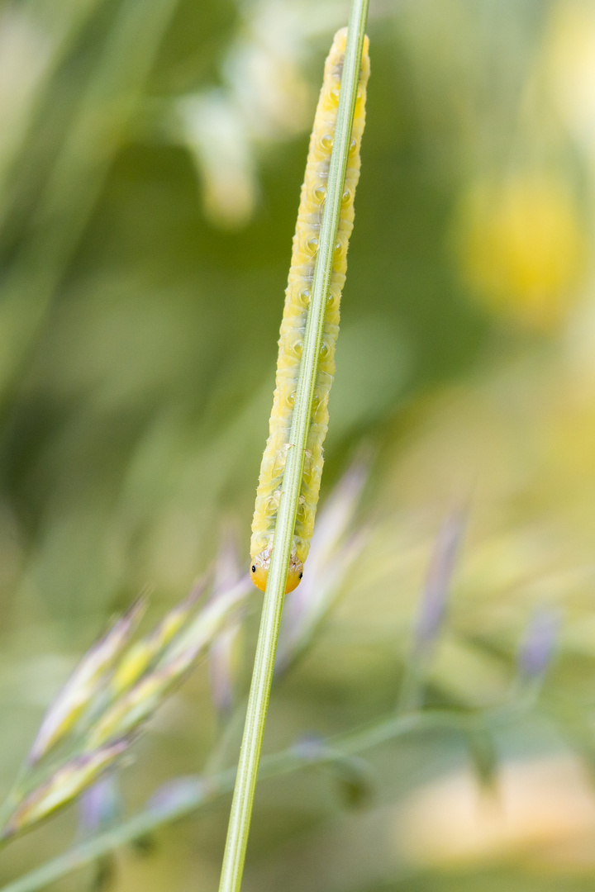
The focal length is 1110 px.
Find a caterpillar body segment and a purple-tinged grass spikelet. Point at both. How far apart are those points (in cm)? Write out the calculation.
Caterpillar body segment: at (299, 326), depth ~ 4.4 cm
Purple-tinged grass spikelet: at (85, 681), depth ~ 4.6 cm
Difference in the image plane ~ 1.7 cm
Depth difference = 4.6 - 4.4 = 0.2 cm
Distance = sqrt(difference in the image plane**2 + depth difference**2) = sqrt(1.7**2 + 0.2**2) = 1.7 cm
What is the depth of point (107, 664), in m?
0.046
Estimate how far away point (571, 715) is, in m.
0.059
